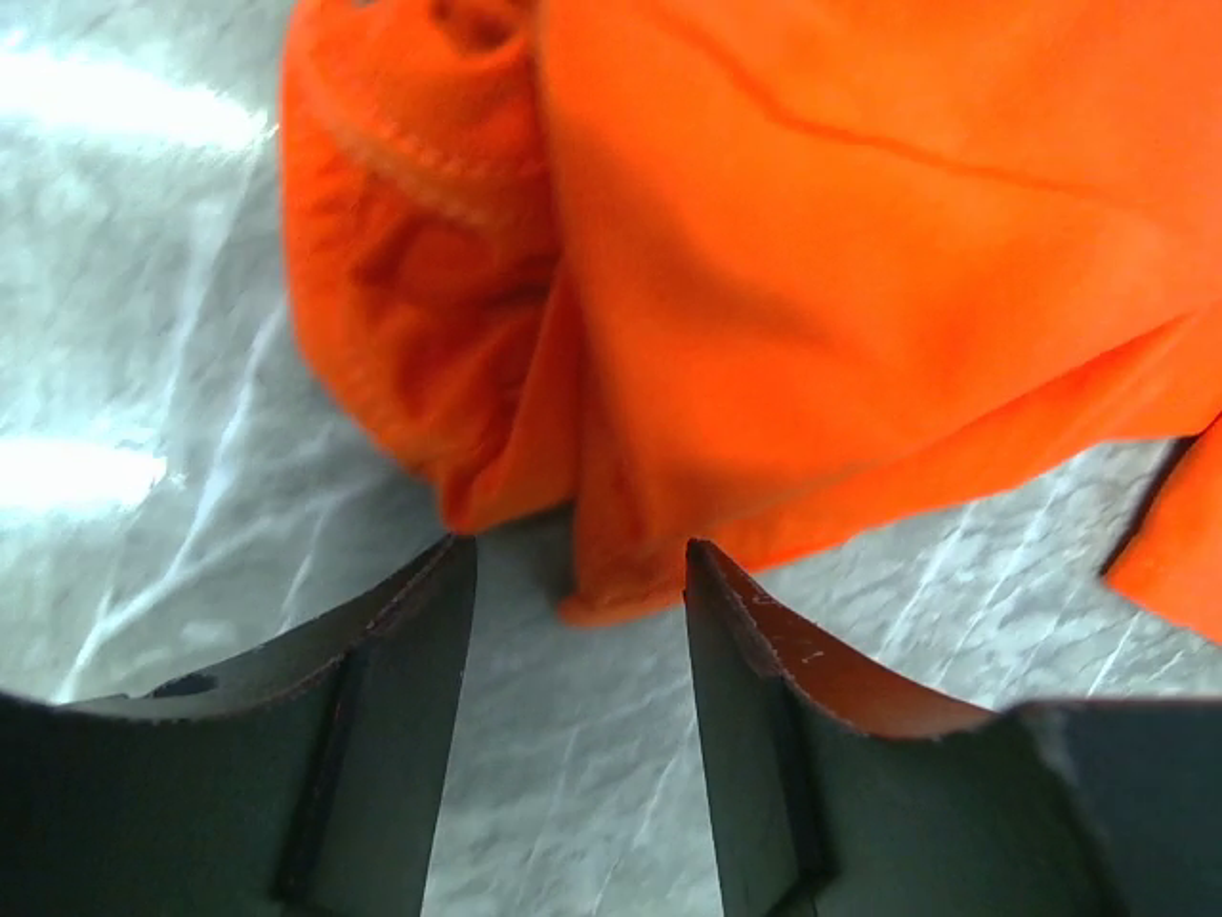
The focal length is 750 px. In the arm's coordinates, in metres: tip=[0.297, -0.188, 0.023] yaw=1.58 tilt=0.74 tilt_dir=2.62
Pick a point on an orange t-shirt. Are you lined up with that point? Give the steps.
Orange t-shirt: at (860, 287)
Spot straight below the gripper: (577, 551)
Gap right in the picture ≈ 0.037 m
Gap up in the picture ≈ 0.052 m
Picture right, in the arm's axes = (cos(yaw), sin(yaw)) = (cos(1.58), sin(1.58)) = (-0.009, 1.000)
Picture up, in the arm's axes = (-sin(yaw), cos(yaw)) = (-1.000, -0.009)
Move = gap right × picture right + gap up × picture up = 0.037 × (-0.009, 1.000) + 0.052 × (-1.000, -0.009) = (-0.052, 0.037) m
Target = tip + move = (0.297, -0.188) + (-0.052, 0.037) = (0.245, -0.151) m
Length of the move = √((-0.052)² + 0.037²) = 0.064 m
Lined up (within 0.02 m)? 0.064 ≥ 0.02, so no
